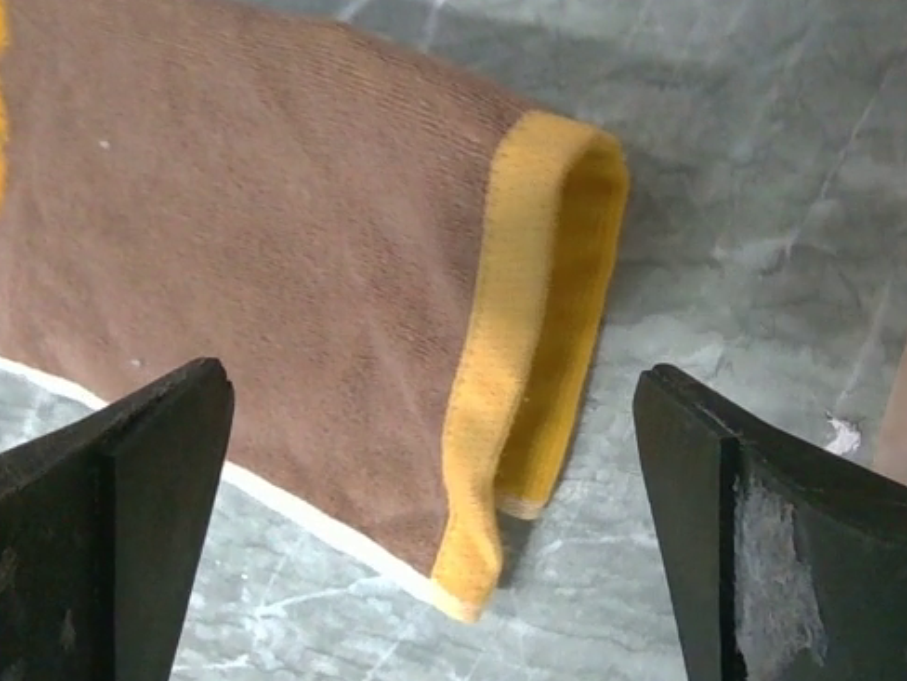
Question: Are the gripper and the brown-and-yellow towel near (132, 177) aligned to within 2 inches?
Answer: No.

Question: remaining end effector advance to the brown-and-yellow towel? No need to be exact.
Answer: I'd say 4 inches.

